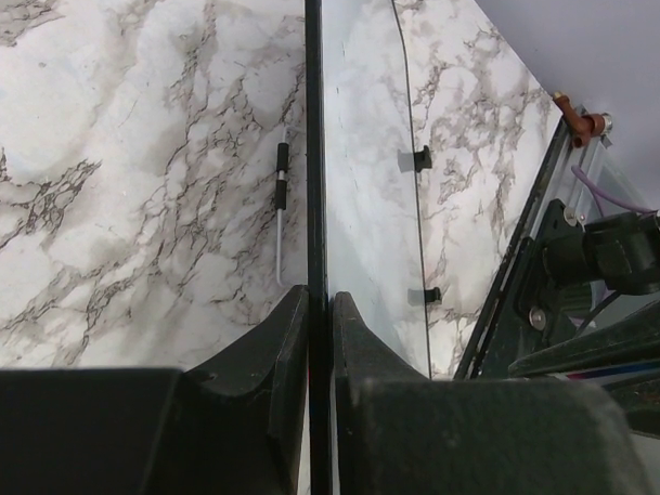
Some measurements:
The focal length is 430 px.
Depth comparison of point 437,356 and point 484,121: the farther is point 484,121.
The distance from the camera to point 81,444 is 32 mm.
As the crow flies, point 321,69 to point 437,356 is 350 mm.
From the lens, point 606,223 is about 467 mm away.
The distance between the lens and point 481,17 is 618 mm.
Looking at point 471,173 and point 321,69, the one further back is point 471,173.
